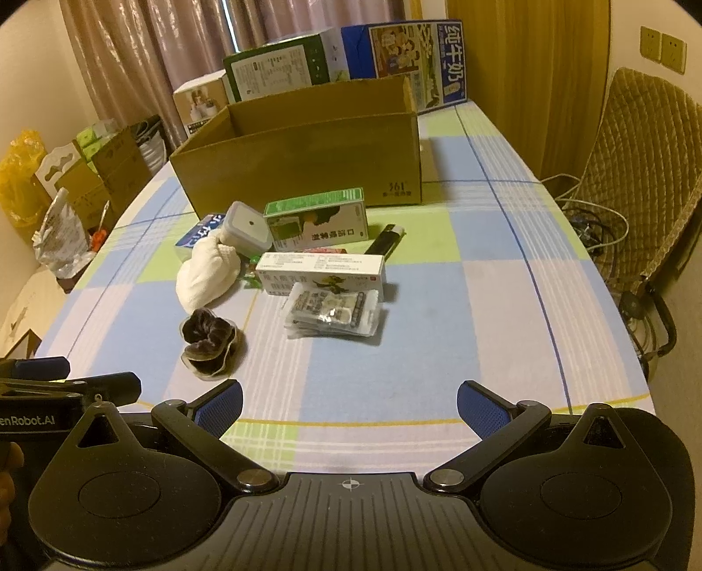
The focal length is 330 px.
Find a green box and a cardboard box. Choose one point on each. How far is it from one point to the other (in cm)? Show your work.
Green box: at (325, 218), depth ≈ 36.3 cm
Cardboard box: at (325, 137), depth ≈ 35.1 cm
Difference across the image ≈ 9.9 cm
Depth difference = 36.3 - 35.1 = 1.2 cm
Total distance = √(difference across the image² + depth difference²) = √(9.9² + 1.2²) = 10.0 cm
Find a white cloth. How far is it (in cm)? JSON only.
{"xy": [210, 272], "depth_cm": 33.5}
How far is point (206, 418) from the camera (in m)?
0.097
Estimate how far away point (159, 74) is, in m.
1.197
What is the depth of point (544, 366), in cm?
24.4
